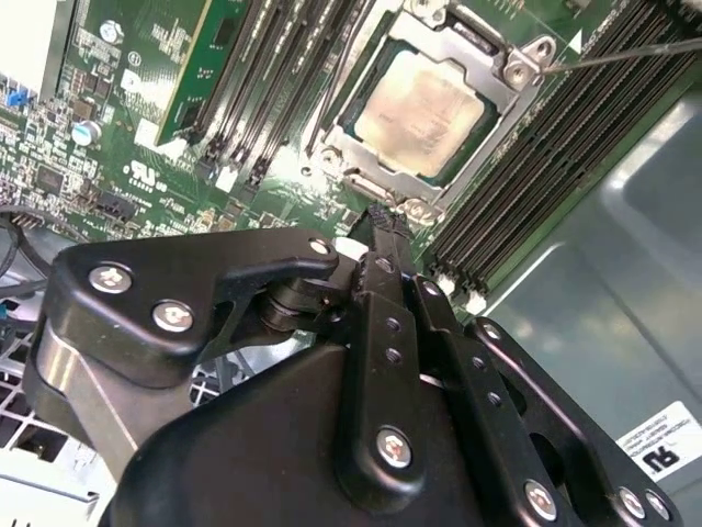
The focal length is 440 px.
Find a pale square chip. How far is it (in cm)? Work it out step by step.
Location: (420, 114)
Edge pixels: (386, 165), (451, 66)
Span in the image = sqrt((451 - 386)**2 + (165 - 66)**2) = 118 px
Physical span ~ 4.7 cm
Depth = focal length * physical span / span in the image = 440 * 4.7 / 118 = 17.5 cm
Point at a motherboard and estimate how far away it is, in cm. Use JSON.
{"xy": [111, 132], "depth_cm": 19.0}
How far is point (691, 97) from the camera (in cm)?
17.8
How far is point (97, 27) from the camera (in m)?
0.168
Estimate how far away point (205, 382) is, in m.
0.261
